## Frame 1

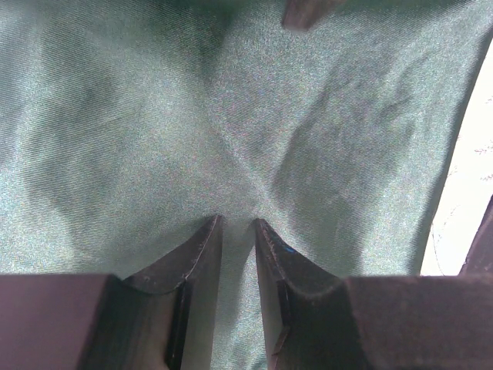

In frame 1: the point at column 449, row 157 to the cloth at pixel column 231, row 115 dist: 135 mm
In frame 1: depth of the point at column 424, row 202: 181 mm
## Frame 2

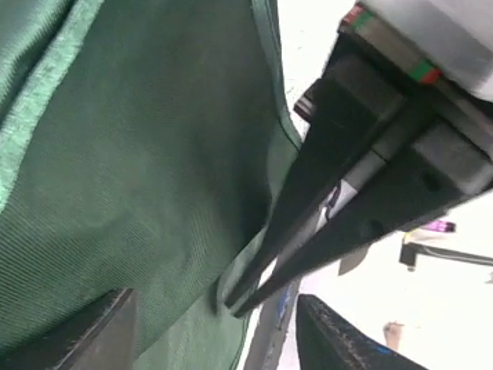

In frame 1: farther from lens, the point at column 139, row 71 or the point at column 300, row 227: the point at column 300, row 227
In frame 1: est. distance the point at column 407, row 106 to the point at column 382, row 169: 37 mm
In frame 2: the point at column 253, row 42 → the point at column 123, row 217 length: 100 mm
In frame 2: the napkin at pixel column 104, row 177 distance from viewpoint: 129 mm
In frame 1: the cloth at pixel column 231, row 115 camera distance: 140 mm
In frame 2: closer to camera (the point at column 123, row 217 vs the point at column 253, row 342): the point at column 123, row 217
